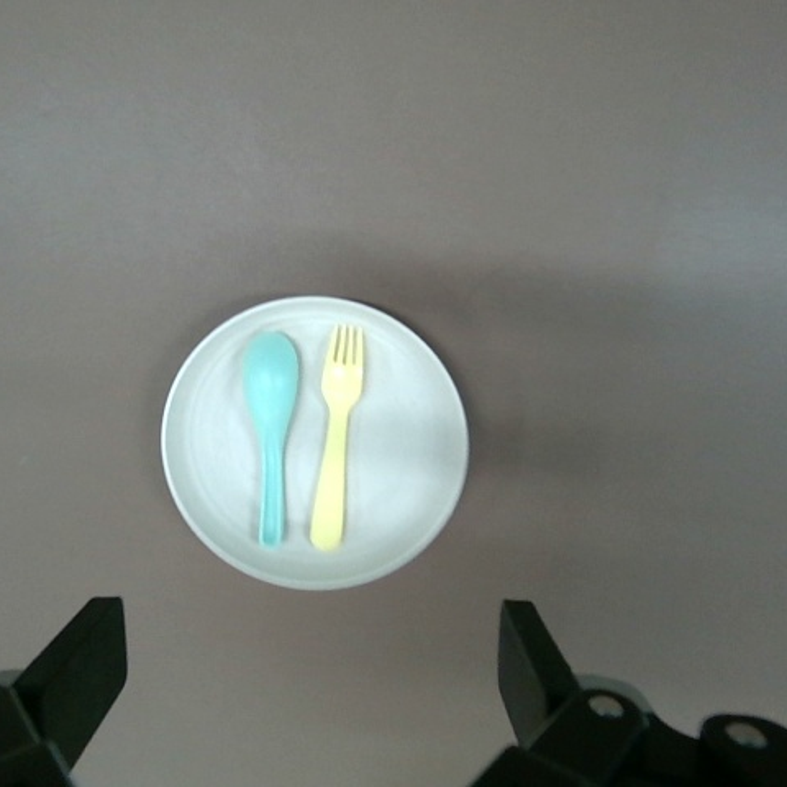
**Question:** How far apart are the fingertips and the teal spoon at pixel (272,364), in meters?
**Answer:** 0.250

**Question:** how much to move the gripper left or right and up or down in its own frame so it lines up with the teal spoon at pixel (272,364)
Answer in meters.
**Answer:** left: 0.040; up: 0.064

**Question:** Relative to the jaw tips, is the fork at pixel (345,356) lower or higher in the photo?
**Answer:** Higher

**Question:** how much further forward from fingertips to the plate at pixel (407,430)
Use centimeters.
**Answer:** 26.2

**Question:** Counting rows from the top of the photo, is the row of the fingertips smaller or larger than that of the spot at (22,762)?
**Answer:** Smaller

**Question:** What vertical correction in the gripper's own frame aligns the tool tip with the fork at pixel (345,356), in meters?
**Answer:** up: 0.069

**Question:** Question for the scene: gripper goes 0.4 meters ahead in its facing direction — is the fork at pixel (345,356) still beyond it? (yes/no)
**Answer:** No

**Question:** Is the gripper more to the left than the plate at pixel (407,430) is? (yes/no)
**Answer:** Yes

